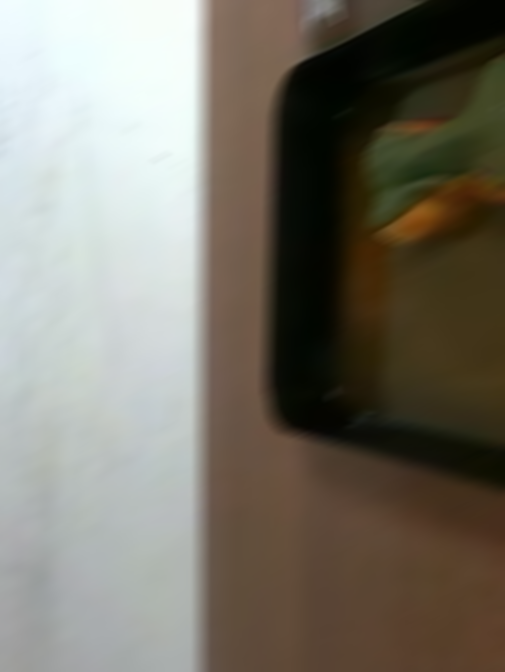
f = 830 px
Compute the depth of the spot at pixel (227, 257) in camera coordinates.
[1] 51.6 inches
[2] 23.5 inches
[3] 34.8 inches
2
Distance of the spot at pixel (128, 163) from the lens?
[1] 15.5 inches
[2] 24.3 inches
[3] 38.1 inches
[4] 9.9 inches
2
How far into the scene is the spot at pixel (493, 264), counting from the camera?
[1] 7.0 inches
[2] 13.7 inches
2
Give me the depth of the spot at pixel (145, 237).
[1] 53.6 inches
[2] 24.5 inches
2
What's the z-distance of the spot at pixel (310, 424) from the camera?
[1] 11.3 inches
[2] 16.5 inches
2
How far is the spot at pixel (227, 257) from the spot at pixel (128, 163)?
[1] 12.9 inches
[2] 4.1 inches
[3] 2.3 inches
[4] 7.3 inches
2
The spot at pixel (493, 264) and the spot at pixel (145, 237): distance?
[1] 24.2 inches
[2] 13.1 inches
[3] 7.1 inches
2
